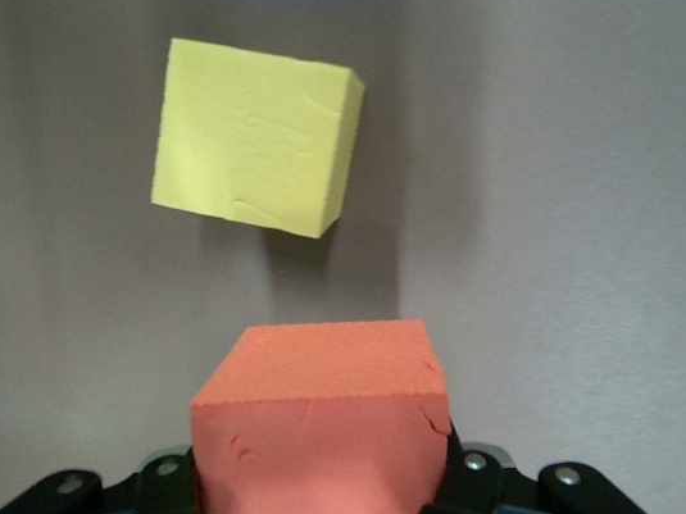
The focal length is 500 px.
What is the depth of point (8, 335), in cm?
28.8
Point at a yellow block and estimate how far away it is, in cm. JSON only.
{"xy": [257, 133], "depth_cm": 17.1}
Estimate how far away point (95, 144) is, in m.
0.255
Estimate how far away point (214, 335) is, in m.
0.259
